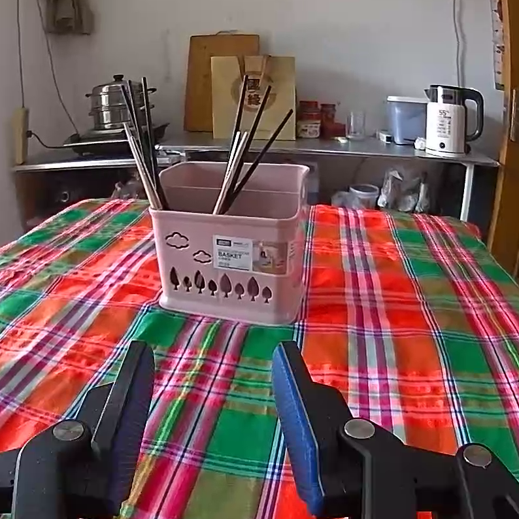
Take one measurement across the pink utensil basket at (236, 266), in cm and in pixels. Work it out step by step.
Physical size ≈ 14.4 cm
Edges: (155, 241), (302, 245)
Size in pixels = √((302 − 155)² + (245 − 241)²) = 147 px
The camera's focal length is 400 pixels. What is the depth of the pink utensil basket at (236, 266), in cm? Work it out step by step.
Depth = focal length × physical size ÷ size in pixels = 400 × 14.4 ÷ 147 = 39.2 cm
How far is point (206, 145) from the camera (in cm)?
132.6
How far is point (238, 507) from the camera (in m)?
0.206
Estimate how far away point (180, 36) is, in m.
1.614
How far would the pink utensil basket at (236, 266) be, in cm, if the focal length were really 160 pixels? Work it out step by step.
Depth = focal length × physical size ÷ size in pixels = 160 × 14.4 ÷ 147 = 15.7 cm
